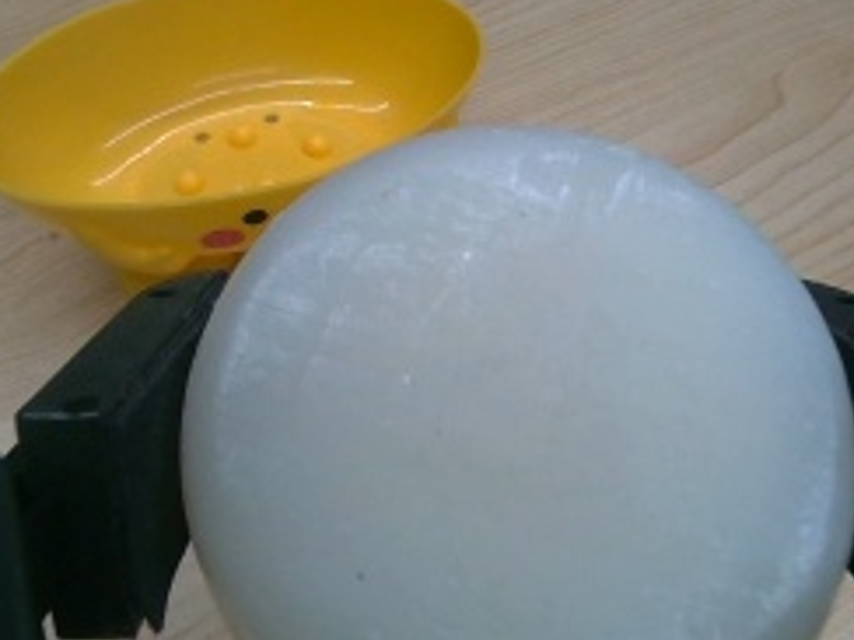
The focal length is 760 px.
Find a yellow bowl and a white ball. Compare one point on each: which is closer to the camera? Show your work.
Yellow bowl: at (176, 110), depth ≈ 20.9 cm
White ball: at (523, 452), depth ≈ 6.7 cm
Compare the depths: 6.7 < 20.9
Closer: white ball
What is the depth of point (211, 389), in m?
0.073
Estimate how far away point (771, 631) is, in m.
0.064
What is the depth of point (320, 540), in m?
0.066
